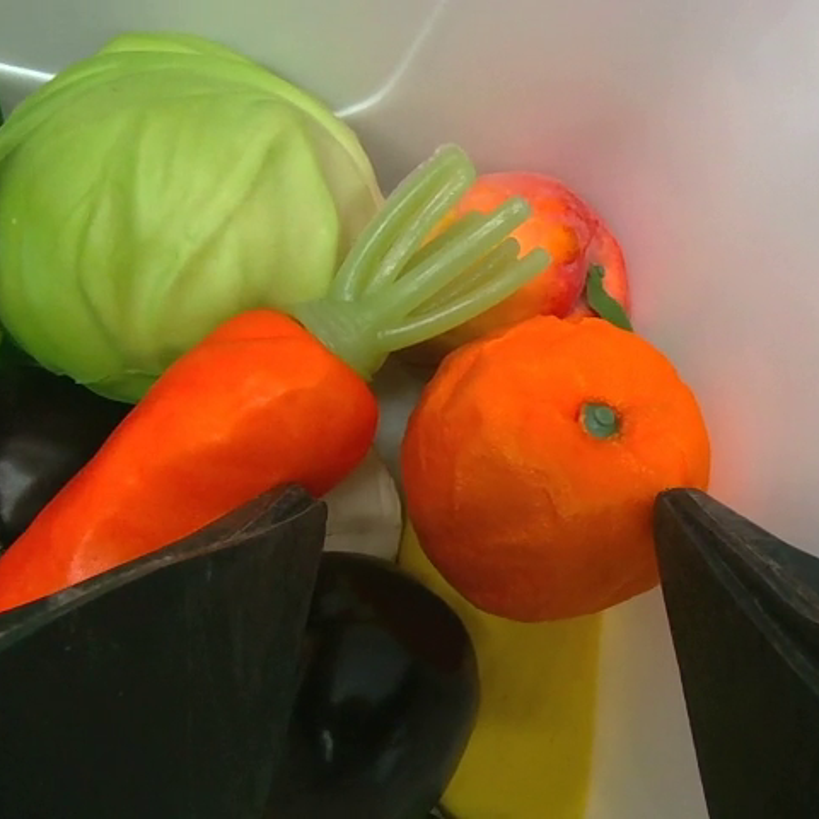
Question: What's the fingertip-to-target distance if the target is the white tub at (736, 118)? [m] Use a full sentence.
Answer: From the fingertips, the distance to the white tub at (736, 118) comes to 0.106 meters.

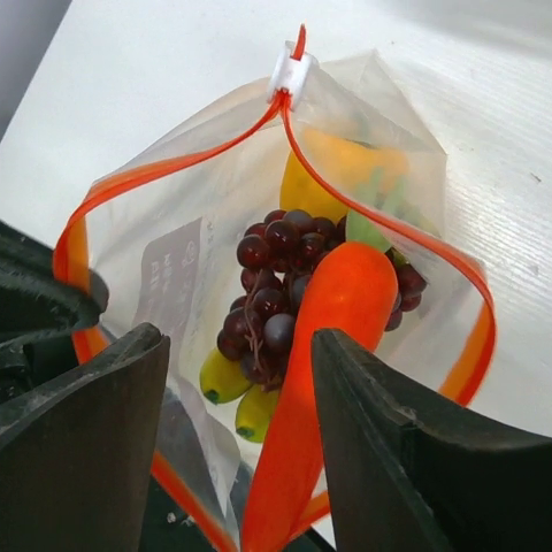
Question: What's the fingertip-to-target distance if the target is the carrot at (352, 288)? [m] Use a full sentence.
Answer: From the fingertips, the distance to the carrot at (352, 288) comes to 0.095 meters.

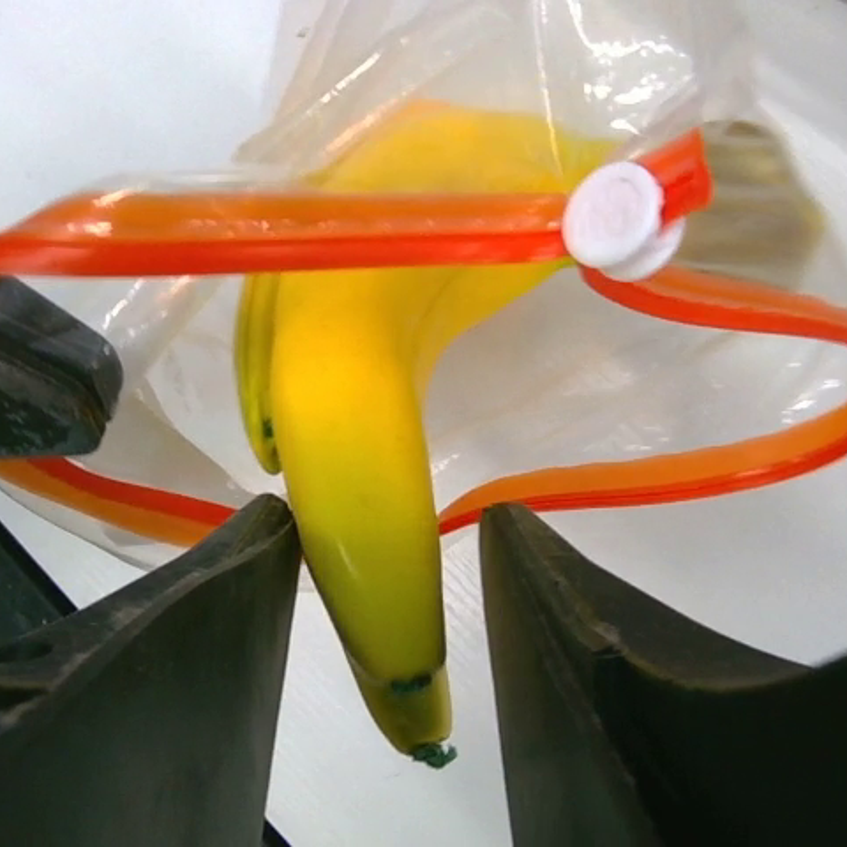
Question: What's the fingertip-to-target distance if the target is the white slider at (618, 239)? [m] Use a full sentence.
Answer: From the fingertips, the distance to the white slider at (618, 239) comes to 0.068 meters.

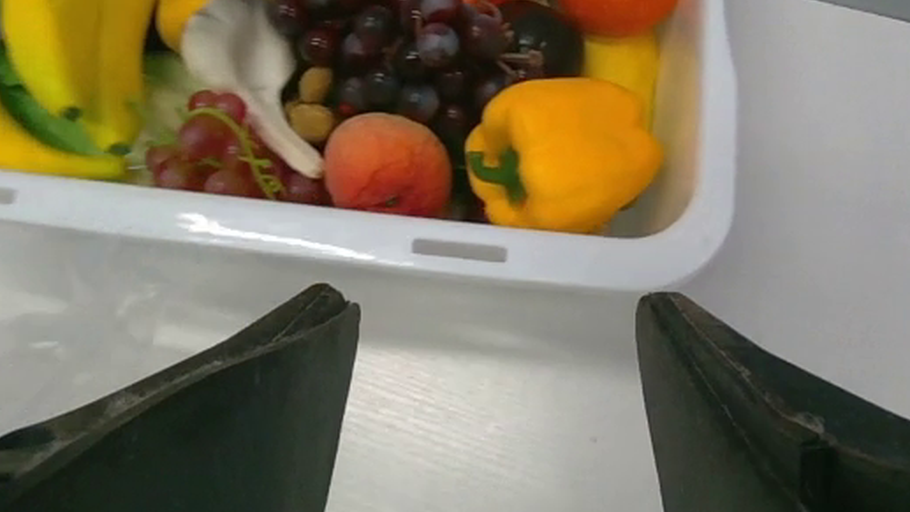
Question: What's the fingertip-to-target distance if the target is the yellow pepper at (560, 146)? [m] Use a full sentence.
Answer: From the fingertips, the distance to the yellow pepper at (560, 146) comes to 0.187 meters.

